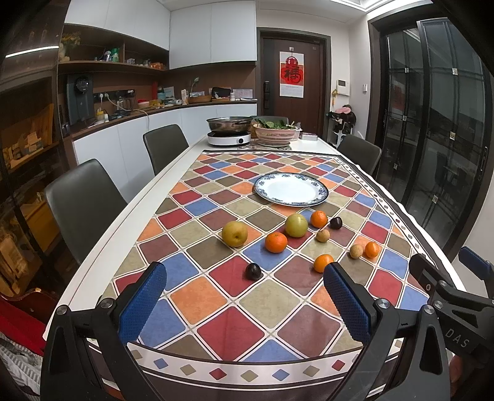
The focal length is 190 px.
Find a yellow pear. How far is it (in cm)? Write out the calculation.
Location: (235, 233)
Endpoints: (221, 231), (247, 236)
Span in the image = √((247 − 221)² + (236 − 231)²) = 26 px
True span ≈ 4.8 cm
Depth = focal length × true span / span in the image = 190 × 4.8 / 26 = 35.1 cm
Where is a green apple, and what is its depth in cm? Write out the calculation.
Location: (296, 225)
Endpoints: (293, 237), (299, 214)
Span in the image = √((299 − 293)² + (237 − 214)²) = 24 px
True span ≈ 4.8 cm
Depth = focal length × true span / span in the image = 190 × 4.8 / 24 = 38.0 cm
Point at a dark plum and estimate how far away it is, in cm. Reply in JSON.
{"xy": [253, 271], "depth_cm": 28.3}
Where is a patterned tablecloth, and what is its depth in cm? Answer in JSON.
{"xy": [262, 308], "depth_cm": 24.5}
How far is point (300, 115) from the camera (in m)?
2.293
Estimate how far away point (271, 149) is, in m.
0.927
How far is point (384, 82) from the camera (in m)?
1.228
